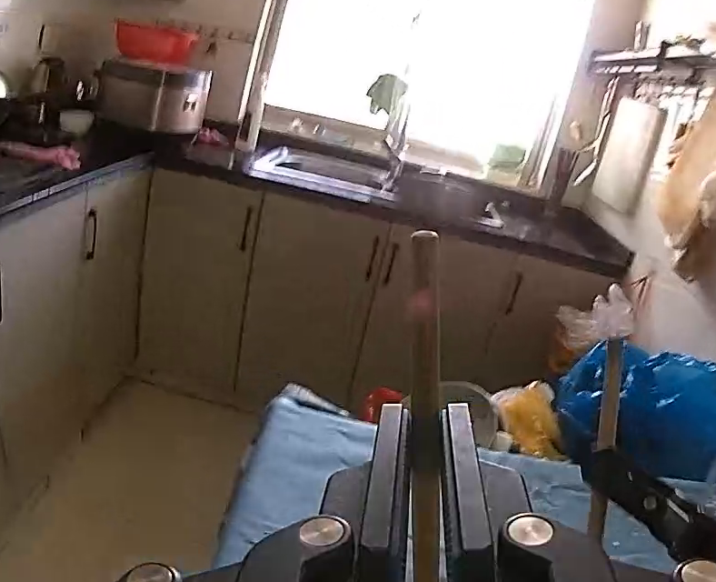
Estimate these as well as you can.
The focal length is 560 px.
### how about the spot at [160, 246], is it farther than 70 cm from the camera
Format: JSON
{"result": true}

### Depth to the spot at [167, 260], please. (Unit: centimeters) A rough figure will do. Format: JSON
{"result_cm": 161}

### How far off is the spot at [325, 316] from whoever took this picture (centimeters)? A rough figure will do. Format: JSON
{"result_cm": 162}

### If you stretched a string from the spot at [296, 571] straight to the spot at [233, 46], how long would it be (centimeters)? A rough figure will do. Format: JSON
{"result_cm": 207}

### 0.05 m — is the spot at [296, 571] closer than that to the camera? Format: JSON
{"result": false}

